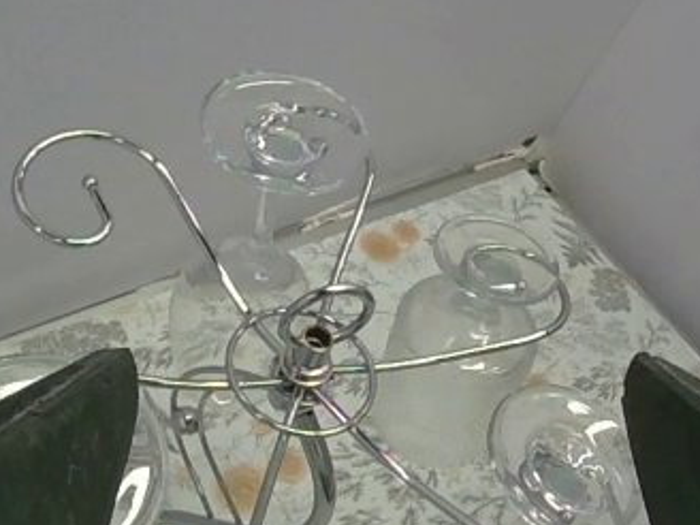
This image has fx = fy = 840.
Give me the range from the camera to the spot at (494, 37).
About 30.0 inches.
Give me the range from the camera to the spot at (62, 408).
About 4.6 inches.
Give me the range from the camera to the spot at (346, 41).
About 25.1 inches.
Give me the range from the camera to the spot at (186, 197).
About 26.5 inches.
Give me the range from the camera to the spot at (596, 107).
About 37.7 inches.
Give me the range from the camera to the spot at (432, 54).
About 28.5 inches.
